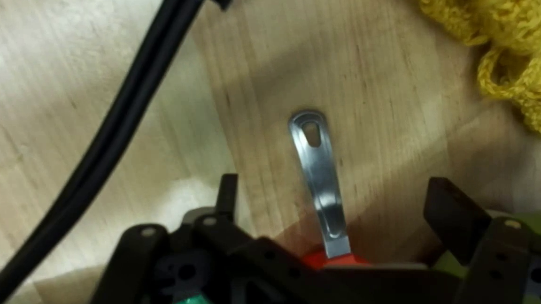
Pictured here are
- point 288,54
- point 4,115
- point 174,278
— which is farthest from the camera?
point 288,54

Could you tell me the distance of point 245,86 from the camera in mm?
168

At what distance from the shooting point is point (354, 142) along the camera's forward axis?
194 millimetres

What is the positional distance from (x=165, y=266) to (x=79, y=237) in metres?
0.078

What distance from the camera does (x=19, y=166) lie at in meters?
0.145

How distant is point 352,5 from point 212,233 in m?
0.135

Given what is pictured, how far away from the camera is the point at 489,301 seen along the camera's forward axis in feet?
0.240

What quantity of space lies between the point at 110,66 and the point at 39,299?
0.366ft

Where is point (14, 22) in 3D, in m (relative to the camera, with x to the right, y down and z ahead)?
(-0.099, -0.050, 0.134)

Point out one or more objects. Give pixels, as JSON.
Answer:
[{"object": "red cup", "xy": [315, 258]}]

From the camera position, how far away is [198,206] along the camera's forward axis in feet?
0.569

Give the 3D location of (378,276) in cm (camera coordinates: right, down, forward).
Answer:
(2.9, 3.4, 9.3)

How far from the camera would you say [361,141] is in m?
0.195

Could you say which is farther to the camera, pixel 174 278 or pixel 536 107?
pixel 536 107

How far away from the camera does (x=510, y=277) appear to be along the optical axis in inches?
3.27

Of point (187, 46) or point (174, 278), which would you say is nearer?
point (174, 278)

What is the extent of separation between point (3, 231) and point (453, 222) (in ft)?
0.617

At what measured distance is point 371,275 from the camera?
93 millimetres
